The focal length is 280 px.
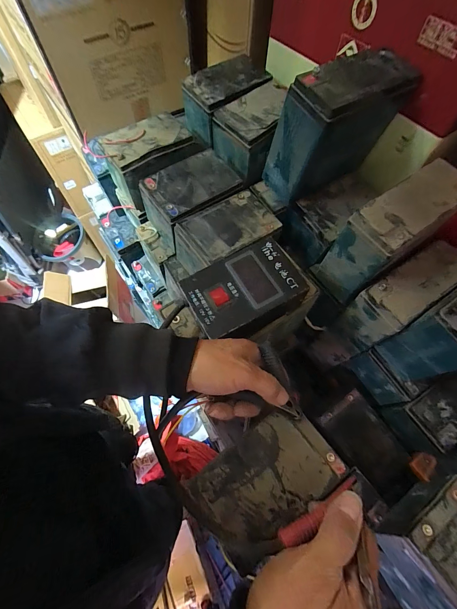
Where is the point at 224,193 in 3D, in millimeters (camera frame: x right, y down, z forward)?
(-7, -187, 476)

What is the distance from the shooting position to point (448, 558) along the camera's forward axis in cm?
26.7

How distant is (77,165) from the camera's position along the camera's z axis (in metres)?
1.090

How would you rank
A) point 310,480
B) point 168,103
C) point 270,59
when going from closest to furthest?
point 310,480, point 270,59, point 168,103

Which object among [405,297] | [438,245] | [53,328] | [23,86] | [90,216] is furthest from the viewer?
[90,216]

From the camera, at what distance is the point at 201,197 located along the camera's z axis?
47.0 cm

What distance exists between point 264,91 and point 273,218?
0.798ft

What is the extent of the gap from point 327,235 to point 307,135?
0.498 ft

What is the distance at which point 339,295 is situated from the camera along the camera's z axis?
1.599ft

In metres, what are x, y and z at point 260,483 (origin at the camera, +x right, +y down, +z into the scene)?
(0.034, 0.187, 0.295)

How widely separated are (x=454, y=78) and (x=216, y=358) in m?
0.478

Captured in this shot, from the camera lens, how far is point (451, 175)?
38.9 cm

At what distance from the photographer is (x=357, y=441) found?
0.514 meters

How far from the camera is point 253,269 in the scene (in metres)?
0.370

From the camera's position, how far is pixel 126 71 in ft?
2.125

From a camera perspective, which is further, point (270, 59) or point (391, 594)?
point (270, 59)

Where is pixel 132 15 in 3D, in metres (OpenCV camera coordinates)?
(-0.196, -0.589, 0.578)

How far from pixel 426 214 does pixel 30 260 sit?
5.054ft

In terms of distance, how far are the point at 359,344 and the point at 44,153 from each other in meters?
1.186

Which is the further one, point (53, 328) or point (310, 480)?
point (310, 480)

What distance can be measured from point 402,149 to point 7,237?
1.387m

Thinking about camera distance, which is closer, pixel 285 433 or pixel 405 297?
pixel 285 433

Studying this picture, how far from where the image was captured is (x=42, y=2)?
1.643ft
